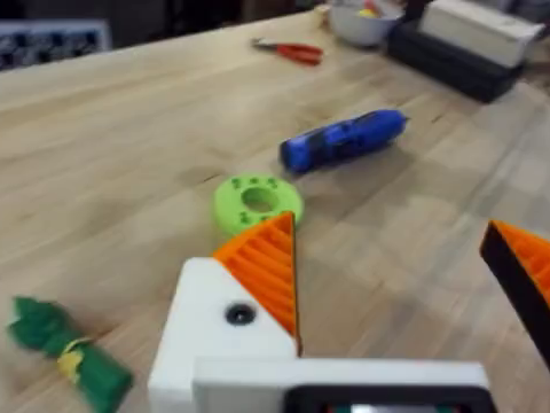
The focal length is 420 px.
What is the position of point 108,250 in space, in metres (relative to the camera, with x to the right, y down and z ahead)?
(-0.144, 0.038, 0.368)

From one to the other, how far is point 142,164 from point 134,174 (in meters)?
0.02

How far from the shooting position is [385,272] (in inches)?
15.80

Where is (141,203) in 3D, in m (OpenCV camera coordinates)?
(-0.131, -0.003, 0.416)

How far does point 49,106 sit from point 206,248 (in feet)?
0.95

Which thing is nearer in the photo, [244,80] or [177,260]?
[177,260]

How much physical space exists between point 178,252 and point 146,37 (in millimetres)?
2878

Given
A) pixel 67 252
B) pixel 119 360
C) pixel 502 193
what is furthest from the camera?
pixel 502 193

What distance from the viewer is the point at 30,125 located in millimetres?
480

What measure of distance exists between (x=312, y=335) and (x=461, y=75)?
616mm

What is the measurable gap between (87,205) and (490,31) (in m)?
0.72

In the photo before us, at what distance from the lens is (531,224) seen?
0.50 meters

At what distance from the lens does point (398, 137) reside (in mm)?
599

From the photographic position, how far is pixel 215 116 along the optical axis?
1.835 ft

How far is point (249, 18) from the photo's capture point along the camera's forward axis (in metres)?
2.42

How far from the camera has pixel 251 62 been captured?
2.321ft

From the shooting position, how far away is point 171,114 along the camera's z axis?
54.6 cm

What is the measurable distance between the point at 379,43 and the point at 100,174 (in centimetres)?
64.3

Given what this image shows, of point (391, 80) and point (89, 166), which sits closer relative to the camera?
point (89, 166)

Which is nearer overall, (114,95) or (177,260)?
(177,260)

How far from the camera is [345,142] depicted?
50.1 cm

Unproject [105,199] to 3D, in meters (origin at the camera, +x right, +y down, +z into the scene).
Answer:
(-0.164, -0.007, 0.413)

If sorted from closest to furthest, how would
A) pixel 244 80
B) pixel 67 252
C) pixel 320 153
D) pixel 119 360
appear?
pixel 119 360 < pixel 67 252 < pixel 320 153 < pixel 244 80
